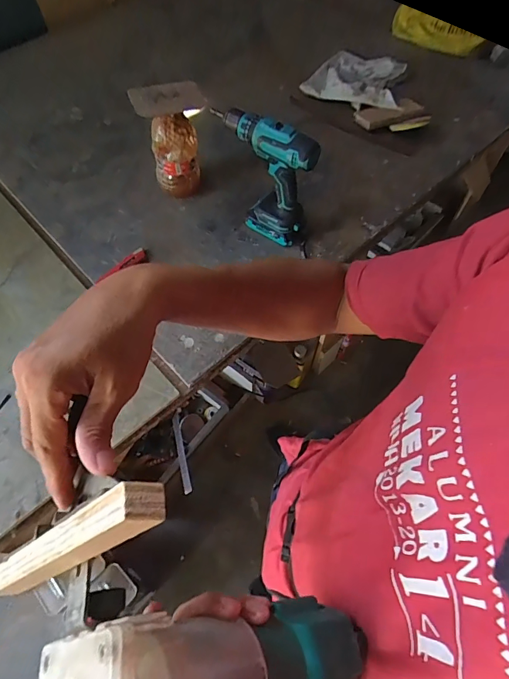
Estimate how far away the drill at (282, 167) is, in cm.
80.7
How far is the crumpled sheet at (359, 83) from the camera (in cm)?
116.5
